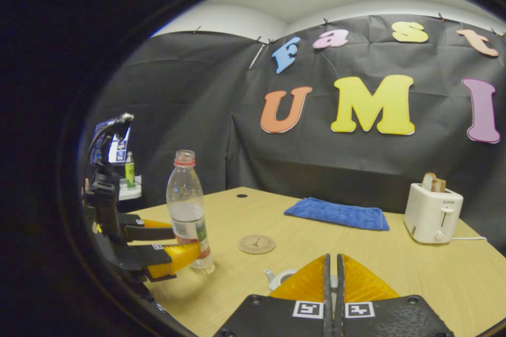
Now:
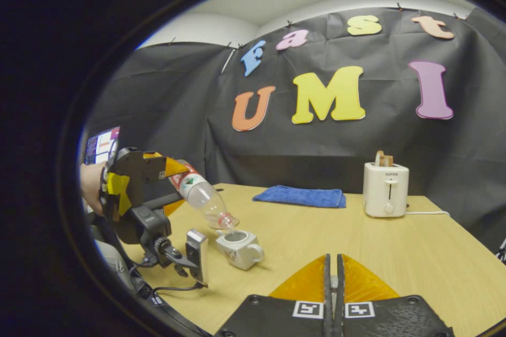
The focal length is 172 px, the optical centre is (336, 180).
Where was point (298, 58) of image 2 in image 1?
[339, 60]
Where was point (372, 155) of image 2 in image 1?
[418, 175]
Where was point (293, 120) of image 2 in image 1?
[333, 127]
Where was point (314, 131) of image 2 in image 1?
[356, 142]
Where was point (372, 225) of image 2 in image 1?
[419, 251]
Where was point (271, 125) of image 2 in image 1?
[306, 130]
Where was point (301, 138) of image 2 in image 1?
[340, 148]
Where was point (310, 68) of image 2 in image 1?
[354, 72]
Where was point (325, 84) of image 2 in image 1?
[371, 92]
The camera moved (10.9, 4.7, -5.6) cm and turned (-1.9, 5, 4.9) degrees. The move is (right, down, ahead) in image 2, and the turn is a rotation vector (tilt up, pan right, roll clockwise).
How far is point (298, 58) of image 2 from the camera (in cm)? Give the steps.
Match in image 1: (339, 60)
Lens distortion: too large to triangulate
Estimated depth: about 72.7 cm
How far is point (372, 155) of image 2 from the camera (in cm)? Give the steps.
Match in image 1: (418, 175)
Lens distortion: too large to triangulate
Estimated depth: about 68.8 cm
